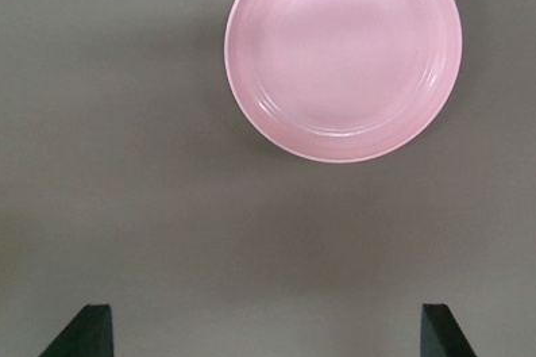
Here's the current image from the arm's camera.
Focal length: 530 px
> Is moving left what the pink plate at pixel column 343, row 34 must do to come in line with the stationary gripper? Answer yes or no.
yes
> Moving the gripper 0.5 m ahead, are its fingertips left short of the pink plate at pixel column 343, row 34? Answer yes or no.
no
